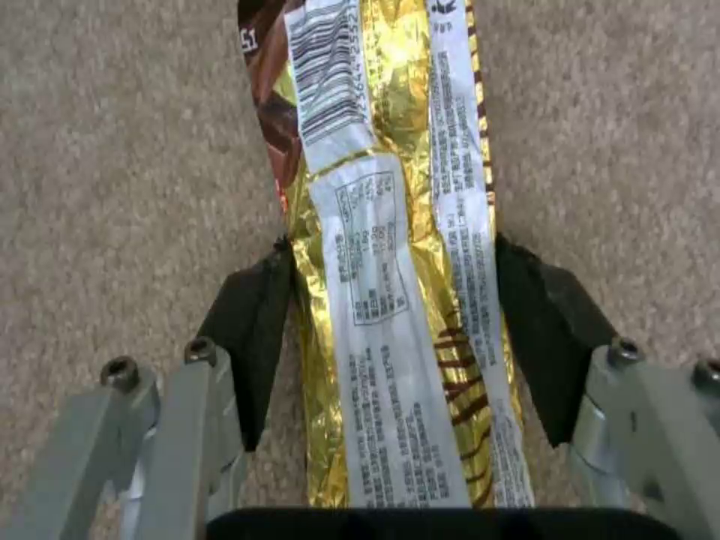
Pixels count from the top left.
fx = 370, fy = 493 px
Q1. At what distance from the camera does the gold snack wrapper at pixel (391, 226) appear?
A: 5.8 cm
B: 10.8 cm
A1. B: 10.8 cm

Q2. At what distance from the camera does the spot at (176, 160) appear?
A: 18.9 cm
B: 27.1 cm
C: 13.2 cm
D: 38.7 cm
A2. C: 13.2 cm

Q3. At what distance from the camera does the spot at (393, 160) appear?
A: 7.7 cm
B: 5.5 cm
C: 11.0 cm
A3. C: 11.0 cm

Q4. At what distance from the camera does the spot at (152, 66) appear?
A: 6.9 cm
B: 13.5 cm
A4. B: 13.5 cm

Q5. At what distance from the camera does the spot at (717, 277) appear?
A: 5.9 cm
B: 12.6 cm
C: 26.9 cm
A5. B: 12.6 cm

